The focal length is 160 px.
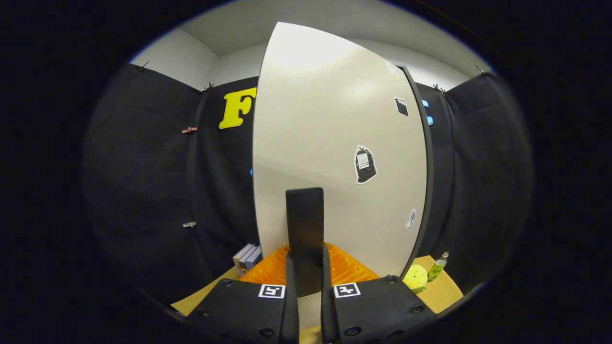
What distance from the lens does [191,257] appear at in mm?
652

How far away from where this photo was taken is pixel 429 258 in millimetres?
587

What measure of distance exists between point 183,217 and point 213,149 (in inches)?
19.53

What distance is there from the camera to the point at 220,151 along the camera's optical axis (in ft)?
2.560

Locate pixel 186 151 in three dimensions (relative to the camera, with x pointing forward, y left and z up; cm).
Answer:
(70.7, 73.0, 18.4)

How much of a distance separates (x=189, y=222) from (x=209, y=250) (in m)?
0.243

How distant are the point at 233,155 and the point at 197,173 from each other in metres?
0.263

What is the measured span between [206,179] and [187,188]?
0.148 metres

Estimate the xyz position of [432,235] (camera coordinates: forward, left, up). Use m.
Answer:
(0.739, -0.827, -0.440)

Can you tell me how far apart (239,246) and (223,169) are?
529 millimetres

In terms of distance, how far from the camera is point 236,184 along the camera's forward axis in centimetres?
78.3

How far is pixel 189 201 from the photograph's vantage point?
721mm

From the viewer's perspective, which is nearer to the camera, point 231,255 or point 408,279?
point 408,279

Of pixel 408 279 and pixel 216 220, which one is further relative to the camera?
pixel 216 220

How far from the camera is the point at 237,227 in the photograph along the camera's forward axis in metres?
0.782

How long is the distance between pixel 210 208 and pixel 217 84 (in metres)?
1.007

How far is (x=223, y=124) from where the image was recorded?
0.777m

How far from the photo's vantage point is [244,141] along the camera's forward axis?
0.775 meters

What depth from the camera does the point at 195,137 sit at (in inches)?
28.65

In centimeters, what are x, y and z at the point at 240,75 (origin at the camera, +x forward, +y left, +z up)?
(79.7, 48.9, 83.4)

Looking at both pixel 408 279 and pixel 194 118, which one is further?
pixel 194 118
